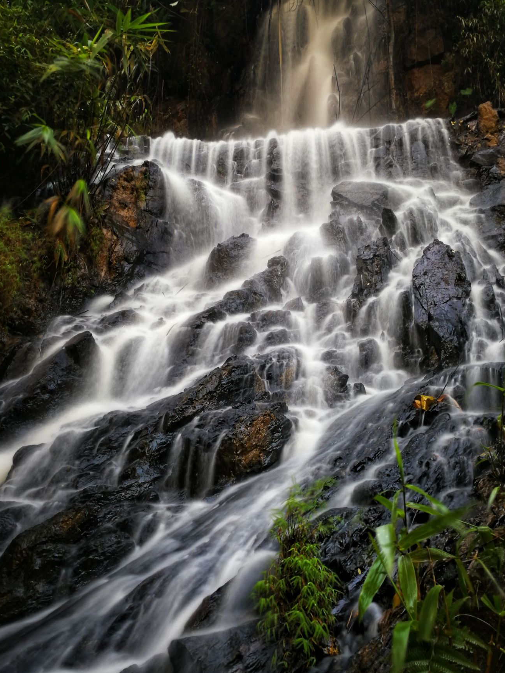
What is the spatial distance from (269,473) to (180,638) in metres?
2.15

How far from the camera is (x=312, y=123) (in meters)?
16.5

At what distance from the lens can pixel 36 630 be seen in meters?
3.52

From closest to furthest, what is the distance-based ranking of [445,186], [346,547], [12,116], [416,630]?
[416,630]
[346,547]
[12,116]
[445,186]

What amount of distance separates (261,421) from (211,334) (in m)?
2.79

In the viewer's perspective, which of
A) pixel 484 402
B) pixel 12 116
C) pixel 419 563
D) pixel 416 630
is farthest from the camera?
pixel 12 116

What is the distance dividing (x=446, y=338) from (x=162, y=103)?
43.4 ft

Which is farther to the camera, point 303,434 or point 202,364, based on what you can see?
point 202,364

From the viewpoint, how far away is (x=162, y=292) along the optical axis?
32.6 feet

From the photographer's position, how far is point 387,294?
25.7 ft

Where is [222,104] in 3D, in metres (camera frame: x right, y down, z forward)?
(-1.00, -7.66, 17.39)

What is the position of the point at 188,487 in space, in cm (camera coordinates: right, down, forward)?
(-62, 145, 503)

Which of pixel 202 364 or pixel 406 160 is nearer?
pixel 202 364

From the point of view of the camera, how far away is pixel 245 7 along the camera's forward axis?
16.8 metres

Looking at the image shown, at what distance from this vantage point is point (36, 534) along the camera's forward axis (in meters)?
4.17

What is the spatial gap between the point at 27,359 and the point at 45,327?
1084 millimetres

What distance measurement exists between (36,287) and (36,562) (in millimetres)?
6001

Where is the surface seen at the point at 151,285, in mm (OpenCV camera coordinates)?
(-1948, -993, 10138)

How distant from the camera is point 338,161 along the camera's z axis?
42.6 feet

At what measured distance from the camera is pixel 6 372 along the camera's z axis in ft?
25.0

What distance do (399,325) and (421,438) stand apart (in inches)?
121

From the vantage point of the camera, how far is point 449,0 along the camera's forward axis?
14.6 metres
